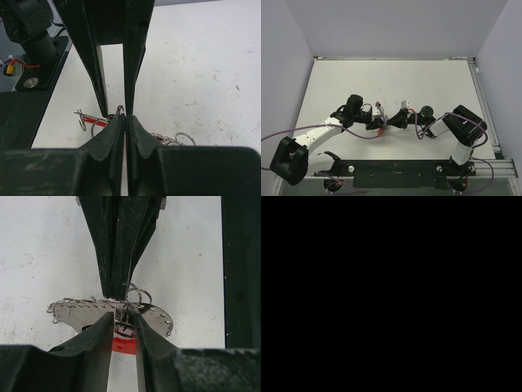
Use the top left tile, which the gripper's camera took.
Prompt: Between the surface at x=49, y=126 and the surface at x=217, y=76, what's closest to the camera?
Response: The surface at x=49, y=126 is closer.

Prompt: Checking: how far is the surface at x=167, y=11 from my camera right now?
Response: Approximately 21.6 in.

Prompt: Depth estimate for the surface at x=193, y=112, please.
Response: It's 11.3 in away.

